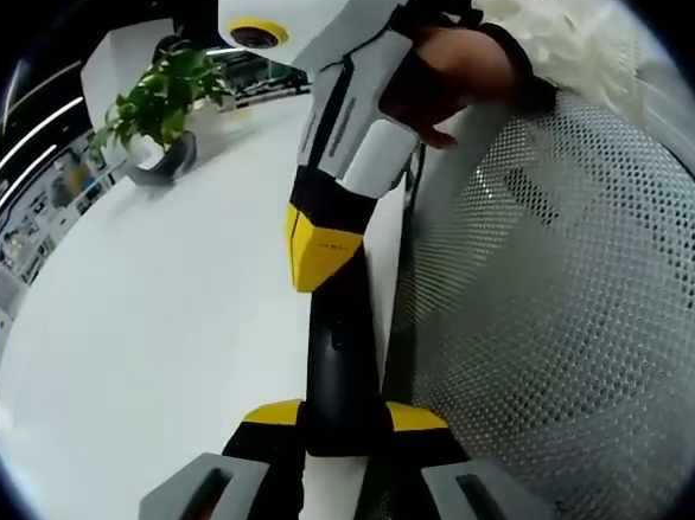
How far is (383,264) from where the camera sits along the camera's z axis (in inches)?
7.31

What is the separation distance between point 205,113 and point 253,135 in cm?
14.5

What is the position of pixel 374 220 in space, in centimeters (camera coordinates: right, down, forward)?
(2.4, -3.6, 22.6)

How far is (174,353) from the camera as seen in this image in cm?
14.4

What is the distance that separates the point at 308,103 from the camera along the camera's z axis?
824 mm

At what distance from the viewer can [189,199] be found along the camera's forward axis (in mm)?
328

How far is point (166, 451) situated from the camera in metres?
0.09

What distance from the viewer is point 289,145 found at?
0.43 m

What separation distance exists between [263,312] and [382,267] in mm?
92

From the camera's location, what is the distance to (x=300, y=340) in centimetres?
14.7

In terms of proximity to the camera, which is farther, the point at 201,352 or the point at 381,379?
the point at 201,352

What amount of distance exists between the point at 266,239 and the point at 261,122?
2.094 ft

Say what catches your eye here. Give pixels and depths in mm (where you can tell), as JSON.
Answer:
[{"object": "black remote", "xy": [340, 358], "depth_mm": 110}, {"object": "plant", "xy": [163, 91]}, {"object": "table", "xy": [157, 328], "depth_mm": 161}]

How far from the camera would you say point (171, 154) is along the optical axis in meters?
0.43

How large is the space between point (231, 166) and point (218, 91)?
0.31 m

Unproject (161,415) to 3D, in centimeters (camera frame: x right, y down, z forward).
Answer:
(-12.6, 10.2, 10.9)

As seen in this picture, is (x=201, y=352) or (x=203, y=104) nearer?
(x=201, y=352)

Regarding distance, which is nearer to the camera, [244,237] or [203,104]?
[244,237]
